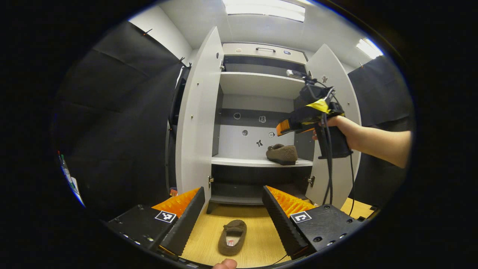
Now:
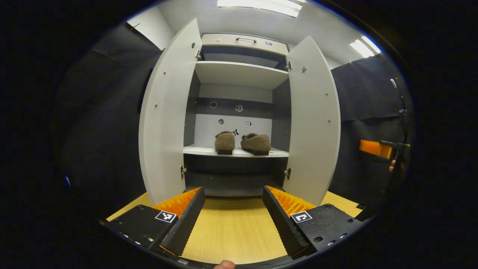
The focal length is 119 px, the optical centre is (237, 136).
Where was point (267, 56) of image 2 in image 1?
[287, 66]
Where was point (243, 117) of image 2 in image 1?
[267, 128]
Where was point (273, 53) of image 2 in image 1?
[292, 63]
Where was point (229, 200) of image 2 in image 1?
[253, 208]
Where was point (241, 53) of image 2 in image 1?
[261, 63]
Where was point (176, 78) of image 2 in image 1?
[206, 89]
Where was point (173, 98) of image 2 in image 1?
[204, 109]
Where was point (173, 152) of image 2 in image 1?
[203, 162]
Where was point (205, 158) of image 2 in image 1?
[230, 168]
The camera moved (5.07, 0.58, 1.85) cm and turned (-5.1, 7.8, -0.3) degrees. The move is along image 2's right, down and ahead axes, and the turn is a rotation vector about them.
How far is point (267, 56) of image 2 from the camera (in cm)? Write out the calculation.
Same point in image 1: (287, 66)
Lens distortion: too large to triangulate
Depth by eye: about 55.9 cm
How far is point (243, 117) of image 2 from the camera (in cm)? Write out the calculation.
Same point in image 1: (267, 128)
Lens distortion: small
With the camera's turn undone = (267, 128) rotated by (5.1, -7.8, 0.3) degrees = (251, 118)
Shift in x = 251 - 243 = 8 px, too small to triangulate
Depth by eye: about 76.5 cm
